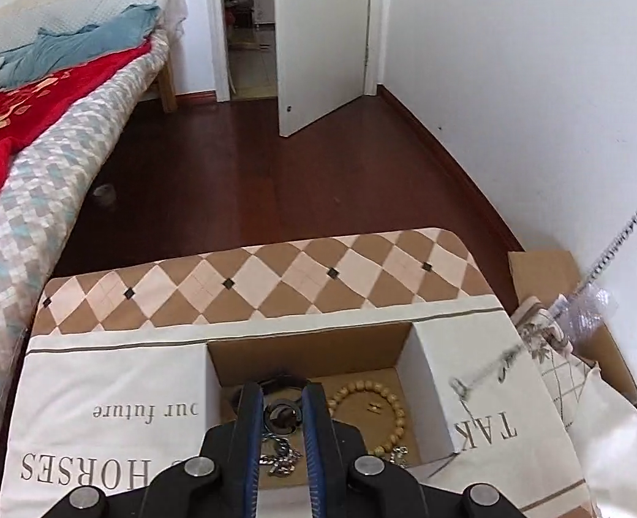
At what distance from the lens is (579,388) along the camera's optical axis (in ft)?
1.981

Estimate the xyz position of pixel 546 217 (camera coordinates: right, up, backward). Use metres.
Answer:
(0.672, 0.134, -0.956)

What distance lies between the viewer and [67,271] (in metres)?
1.035

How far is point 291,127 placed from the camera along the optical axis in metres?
1.660

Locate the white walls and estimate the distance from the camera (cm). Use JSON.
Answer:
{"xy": [523, 32], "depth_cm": 86.7}

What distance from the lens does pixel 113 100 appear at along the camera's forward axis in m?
0.906

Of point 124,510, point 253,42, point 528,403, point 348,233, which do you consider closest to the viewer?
point 124,510

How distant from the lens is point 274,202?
4.288ft

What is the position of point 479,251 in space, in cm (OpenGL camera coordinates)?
(54.5, 3.6, -119.5)

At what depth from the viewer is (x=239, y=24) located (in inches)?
152.34

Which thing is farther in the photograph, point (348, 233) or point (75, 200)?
point (348, 233)

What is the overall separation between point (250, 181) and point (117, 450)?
1.222 meters

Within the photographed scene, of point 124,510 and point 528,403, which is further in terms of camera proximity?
point 528,403

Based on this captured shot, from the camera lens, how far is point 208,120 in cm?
183.2

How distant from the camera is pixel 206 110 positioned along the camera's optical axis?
193.4 cm

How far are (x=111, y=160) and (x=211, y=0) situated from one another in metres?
0.996

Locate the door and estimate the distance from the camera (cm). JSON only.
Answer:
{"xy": [324, 2], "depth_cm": 143.3}

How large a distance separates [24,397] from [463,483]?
45.0 cm

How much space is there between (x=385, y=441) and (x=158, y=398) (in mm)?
214
